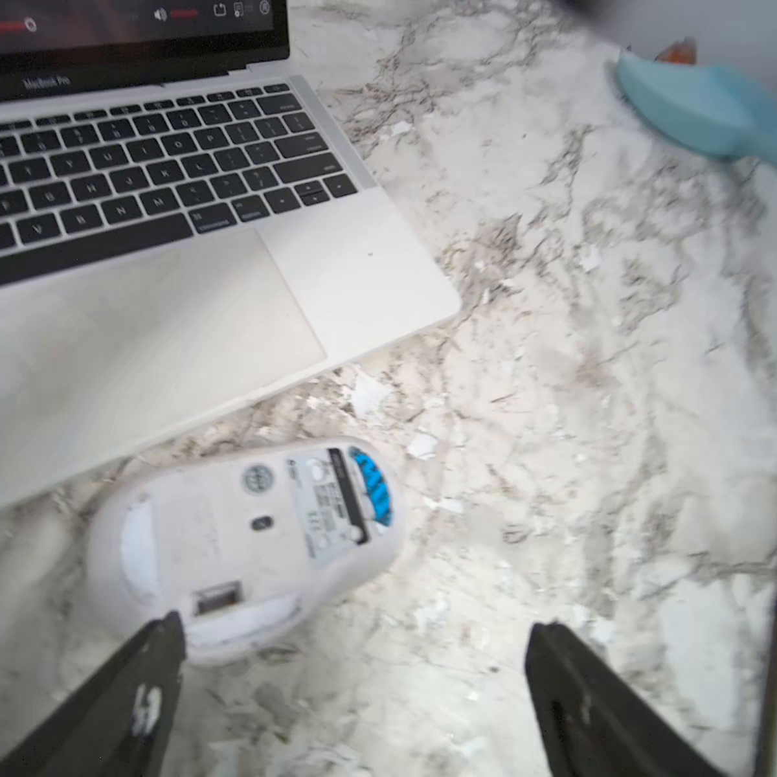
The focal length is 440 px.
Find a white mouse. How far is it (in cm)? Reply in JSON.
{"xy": [241, 538], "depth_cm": 14.3}
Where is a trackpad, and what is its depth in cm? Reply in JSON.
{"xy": [107, 357], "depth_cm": 19.1}
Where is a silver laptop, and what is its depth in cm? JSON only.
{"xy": [64, 228], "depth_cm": 21.3}
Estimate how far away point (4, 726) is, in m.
0.14
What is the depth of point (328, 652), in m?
0.17
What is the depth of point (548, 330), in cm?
25.8
